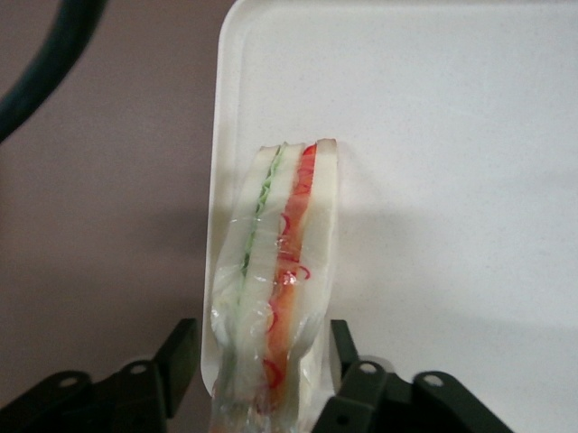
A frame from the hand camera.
Is the spot at pixel (51, 126) farther from the camera than the spot at pixel (545, 300), or is it the other way around?
the spot at pixel (51, 126)
Is the spot at pixel (30, 251) farther from the camera than the spot at pixel (311, 88), or is it the other way around?
the spot at pixel (30, 251)
Is the spot at pixel (468, 35) farther from the camera than the spot at pixel (163, 215), or is it the other way around?
the spot at pixel (163, 215)
I'd like to know the distance between the spot at pixel (30, 251) and the spot at pixel (468, 35).
329 millimeters
